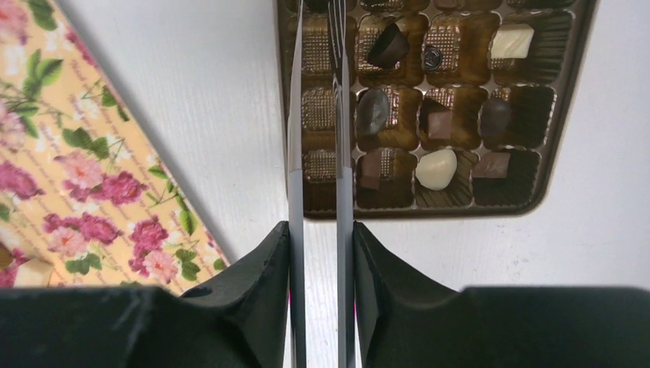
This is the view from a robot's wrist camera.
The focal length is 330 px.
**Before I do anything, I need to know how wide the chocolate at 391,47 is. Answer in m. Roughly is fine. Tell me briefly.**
Looks like 0.02m.

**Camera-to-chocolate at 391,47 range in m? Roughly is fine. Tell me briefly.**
0.22m.

